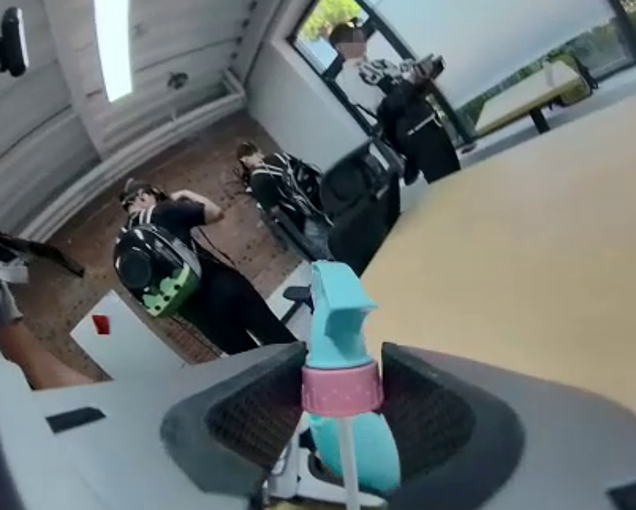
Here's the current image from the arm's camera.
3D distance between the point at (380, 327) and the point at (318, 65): 10 feet
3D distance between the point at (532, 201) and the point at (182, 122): 10 feet
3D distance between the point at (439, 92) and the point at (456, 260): 7 feet
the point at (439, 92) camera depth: 6 feet
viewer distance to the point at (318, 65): 8 feet
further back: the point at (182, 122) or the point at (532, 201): the point at (182, 122)
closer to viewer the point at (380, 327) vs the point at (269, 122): the point at (380, 327)
